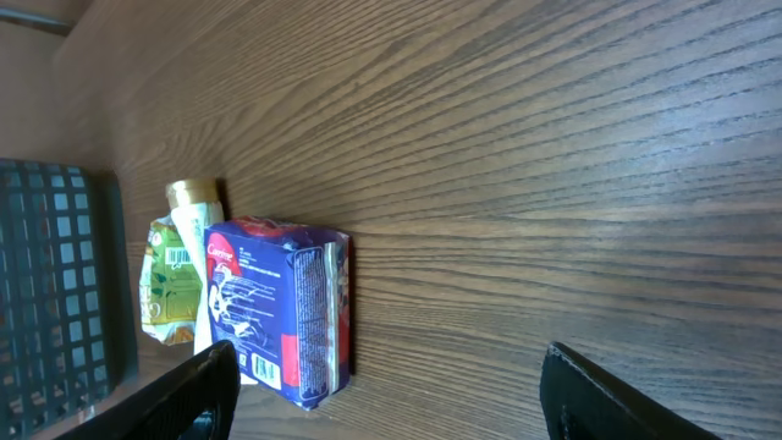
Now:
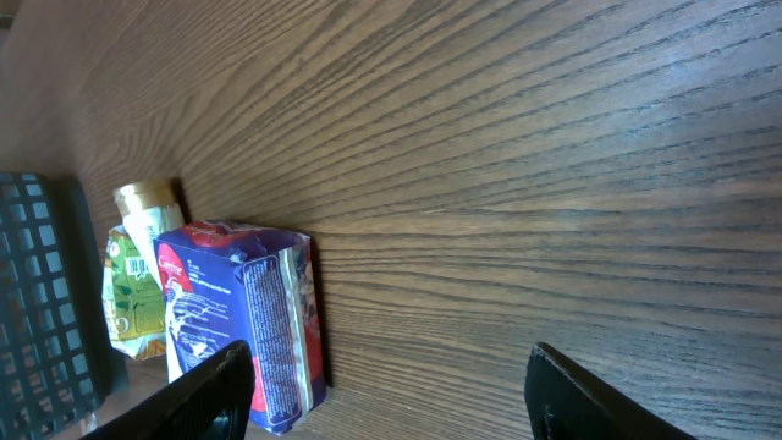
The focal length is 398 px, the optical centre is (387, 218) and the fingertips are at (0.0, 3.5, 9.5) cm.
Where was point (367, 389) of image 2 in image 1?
[388, 375]
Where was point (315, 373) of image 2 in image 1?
[343, 358]
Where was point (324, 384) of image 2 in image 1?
[348, 370]
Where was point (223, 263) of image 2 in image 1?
[276, 250]
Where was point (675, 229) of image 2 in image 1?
[664, 237]
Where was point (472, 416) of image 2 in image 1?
[485, 398]
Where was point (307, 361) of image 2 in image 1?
[337, 345]
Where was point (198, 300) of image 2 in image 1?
[246, 283]
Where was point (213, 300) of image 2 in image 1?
[261, 283]
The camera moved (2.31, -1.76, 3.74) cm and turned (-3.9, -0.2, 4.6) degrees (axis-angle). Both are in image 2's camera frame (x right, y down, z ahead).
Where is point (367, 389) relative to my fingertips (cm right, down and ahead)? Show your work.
Same point in image 1: (388, 375)
Lens distortion: small
Corrected for the turn = (388, 375) rotated by (3.9, 0.2, -4.6) degrees = (401, 344)
Disparity in y = 344 - 389 = -45 px
Pixels from centre = 344 - 218 = 126 px
Depth = (focal length · move down - pixels from centre · move ahead) / disparity = (398 · (-1.76) - 126 · 3.74) / (-45) = (-700.48 - 471.24) / (-45) = -1171.72 / (-45) = 26.0 cm
Right of the camera = (x - centre x) · depth / focal length = (367 - 387) · 26.0 / 398 = -1.3 cm
Down from the camera = (y - centre y) · depth / focal length = (389 - 218) · 26.0 / 398 = 11.2 cm
Offset = (right, down, depth) - fingertips = (-1.3, 11.2, 26.0) - (0.0, 3.5, 9.5) = (-1.3, 7.7, 16.5) cm
Between the fingers? no
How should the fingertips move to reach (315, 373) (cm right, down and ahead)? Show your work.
Same point in image 1: (343, 358)
Lens distortion: small
Corrected for the turn = (343, 358) rotated by (3.9, 0.2, -4.6) degrees = (355, 331)
Disparity in y = 331 - 373 = -42 px
Pixels from centre = 331 - 218 = 113 px
Depth = (focal length · move down - pixels from centre · move ahead) / disparity = (398 · (-1.76) - 113 · 3.74) / (-42) = (-700.48 - 422.62) / (-42) = -1123.1 / (-42) = 26.7 cm
Right of the camera = (x - centre x) · depth / focal length = (315 - 387) · 26.7 / 398 = -4.8 cm
Down from the camera = (y - centre y) · depth / focal length = (373 - 218) · 26.7 / 398 = 10.4 cm
Offset = (right, down, depth) - fingertips = (-4.8, 10.4, 26.7) - (0.0, 3.5, 9.5) = (-4.8, 6.9, 17.2) cm
Between the fingers? no
